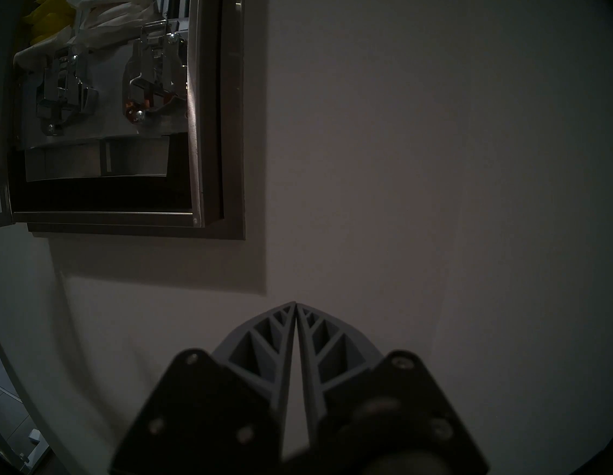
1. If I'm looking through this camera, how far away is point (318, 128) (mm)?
278 mm.
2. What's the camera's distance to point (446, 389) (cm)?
35.4 cm.
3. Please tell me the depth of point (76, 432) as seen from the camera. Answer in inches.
17.1 in.
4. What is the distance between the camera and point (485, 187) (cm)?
28.7 cm.
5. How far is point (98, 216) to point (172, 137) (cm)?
11.8 cm.
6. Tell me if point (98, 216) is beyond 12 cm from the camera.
Yes.
